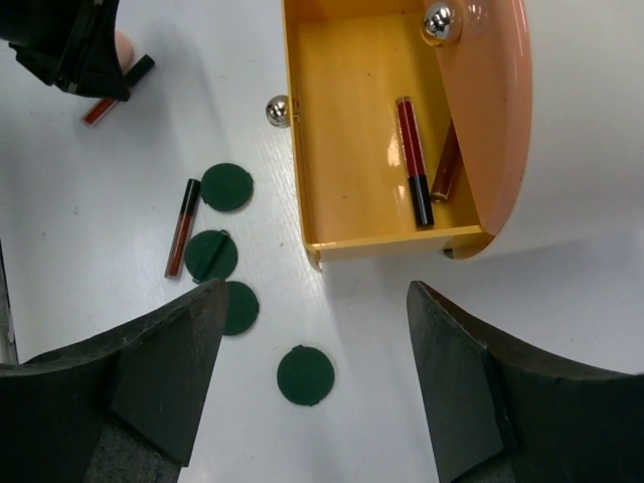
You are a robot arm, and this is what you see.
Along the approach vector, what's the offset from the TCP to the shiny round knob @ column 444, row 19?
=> About 0.132 meters.
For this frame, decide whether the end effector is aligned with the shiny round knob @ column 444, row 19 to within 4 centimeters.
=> No.
